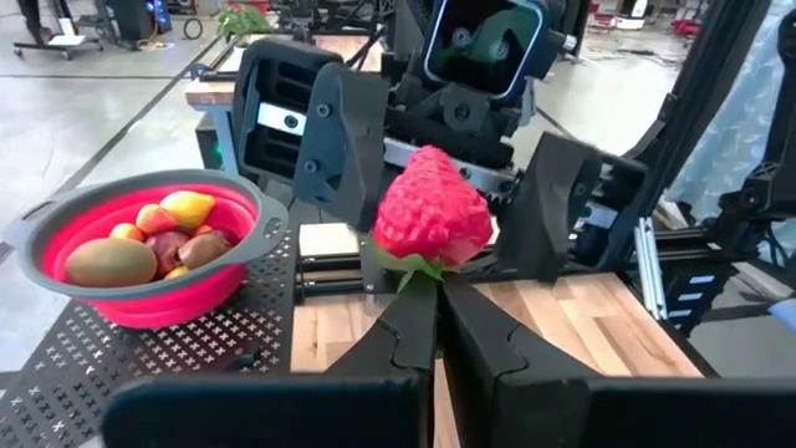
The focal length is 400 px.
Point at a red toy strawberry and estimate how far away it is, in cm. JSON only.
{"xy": [432, 229], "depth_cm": 9.9}
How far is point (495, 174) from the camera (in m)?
0.188
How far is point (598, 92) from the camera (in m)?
4.637
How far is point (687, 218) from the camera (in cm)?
243.3
